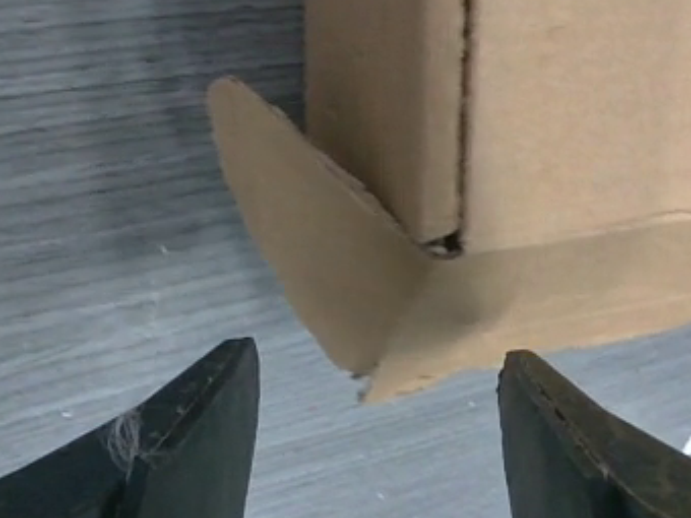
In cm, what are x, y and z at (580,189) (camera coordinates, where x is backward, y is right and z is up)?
(-13.9, 4.2, 1.2)

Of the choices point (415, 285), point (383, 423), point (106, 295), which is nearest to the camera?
point (415, 285)

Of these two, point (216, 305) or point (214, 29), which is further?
point (216, 305)

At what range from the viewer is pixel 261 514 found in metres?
0.205

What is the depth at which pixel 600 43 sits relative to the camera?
0.130 m

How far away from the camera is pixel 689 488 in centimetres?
7.9

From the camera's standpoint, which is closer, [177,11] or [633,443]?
[633,443]

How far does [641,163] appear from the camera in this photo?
0.143 m

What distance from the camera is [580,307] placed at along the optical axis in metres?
0.160

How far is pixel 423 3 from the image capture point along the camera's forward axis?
0.376ft

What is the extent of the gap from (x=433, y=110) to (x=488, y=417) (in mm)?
127

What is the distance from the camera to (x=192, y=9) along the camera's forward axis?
6.04 inches

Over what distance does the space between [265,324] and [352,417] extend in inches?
1.49

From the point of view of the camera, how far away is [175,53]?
0.510 ft

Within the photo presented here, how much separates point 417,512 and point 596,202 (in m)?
0.120

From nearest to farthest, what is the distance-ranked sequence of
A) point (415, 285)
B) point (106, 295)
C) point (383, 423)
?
point (415, 285) < point (106, 295) < point (383, 423)

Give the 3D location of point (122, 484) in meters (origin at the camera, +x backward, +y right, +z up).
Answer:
(-0.083, -0.023, -0.023)

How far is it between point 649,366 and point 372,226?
0.150 m

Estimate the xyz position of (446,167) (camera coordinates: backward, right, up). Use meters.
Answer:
(-0.119, 0.015, 0.014)

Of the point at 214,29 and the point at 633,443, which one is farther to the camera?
the point at 214,29

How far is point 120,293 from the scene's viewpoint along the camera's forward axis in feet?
0.557

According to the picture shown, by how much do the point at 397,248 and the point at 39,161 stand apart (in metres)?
0.075

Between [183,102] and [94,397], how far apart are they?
68mm
